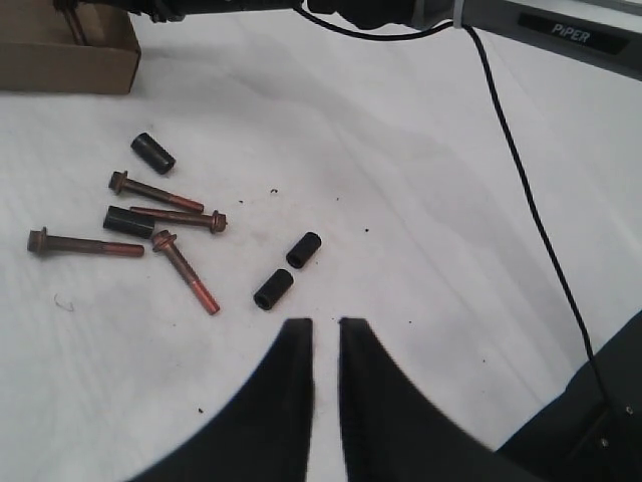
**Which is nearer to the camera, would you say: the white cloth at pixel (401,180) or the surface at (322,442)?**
The surface at (322,442).

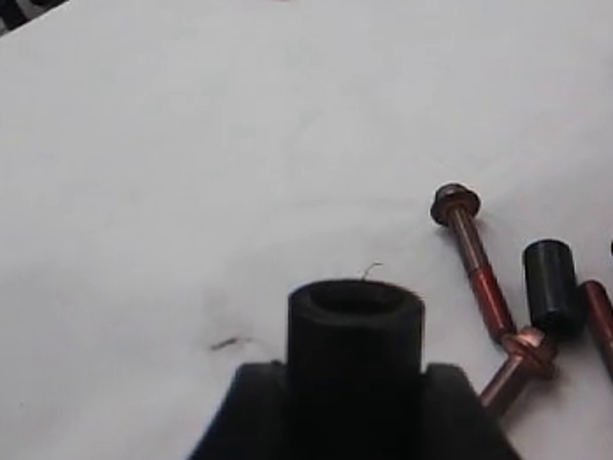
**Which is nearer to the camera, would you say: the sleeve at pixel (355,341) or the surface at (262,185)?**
The sleeve at pixel (355,341).

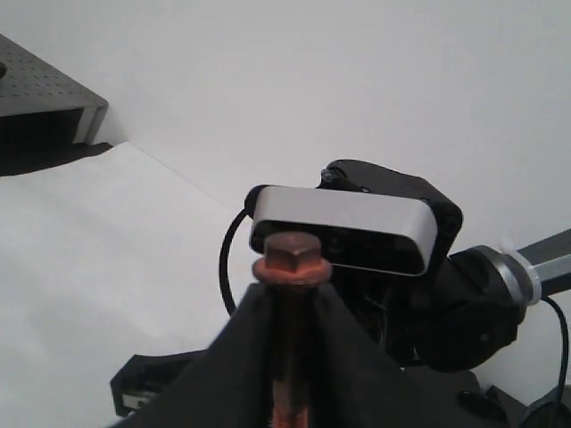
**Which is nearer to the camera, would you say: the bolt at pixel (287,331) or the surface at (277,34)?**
The bolt at pixel (287,331).

